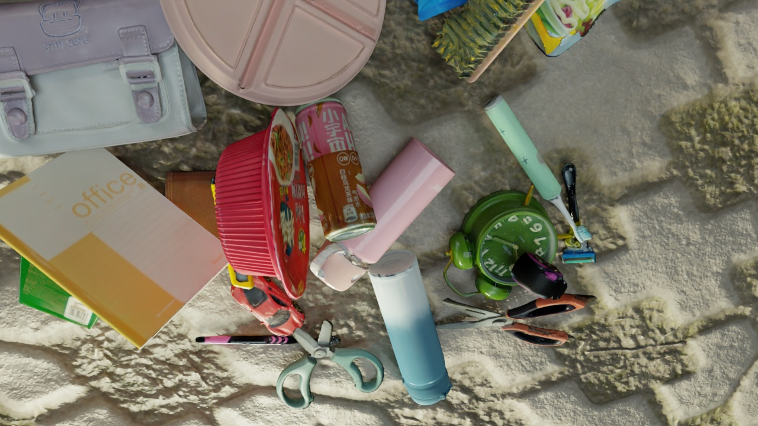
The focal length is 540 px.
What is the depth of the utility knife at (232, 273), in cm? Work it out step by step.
Edges: (210, 184), (250, 289)
Actual size across the line of sight ≈ 13.0 cm
Apparent size = √((250 − 210)² + (289 − 184)²) = 112 px
Distance from the camera = focal length × actual size / apparent size = 540 × 13.0 / 112 = 62.7 cm
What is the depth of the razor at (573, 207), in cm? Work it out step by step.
Edges: (573, 163), (572, 263)
Actual size across the line of sight ≈ 12.9 cm
Apparent size = √((573 − 572)² + (263 − 163)²) = 100 px
Distance from the camera = focal length × actual size / apparent size = 540 × 12.9 / 100 = 69.7 cm
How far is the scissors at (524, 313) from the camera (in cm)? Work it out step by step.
Edges: (442, 300), (595, 299)
Actual size across the line of sight ≈ 20.3 cm
Apparent size = √((595 − 442)² + (300 − 299)²) = 153 px
Distance from the camera = focal length × actual size / apparent size = 540 × 20.3 / 153 = 71.6 cm
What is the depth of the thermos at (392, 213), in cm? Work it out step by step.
Edges: (434, 154), (323, 282)
Actual size across the line of sight ≈ 19.8 cm
Apparent size = √((434 − 323)² + (282 − 154)²) = 169 px
Distance from the camera = focal length × actual size / apparent size = 540 × 19.8 / 169 = 63.3 cm
